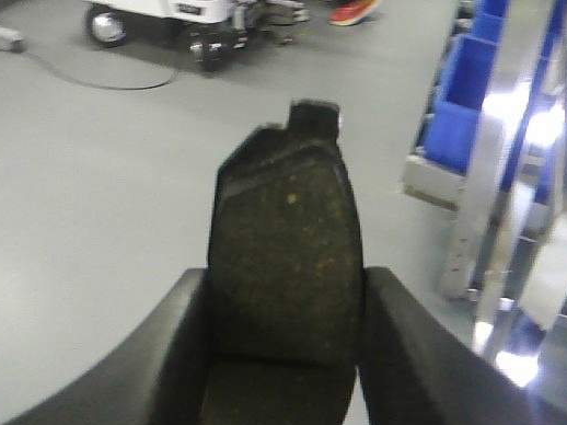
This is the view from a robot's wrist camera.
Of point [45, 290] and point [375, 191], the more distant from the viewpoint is point [375, 191].
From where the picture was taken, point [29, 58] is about 230 cm away.
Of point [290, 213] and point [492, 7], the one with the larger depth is point [492, 7].
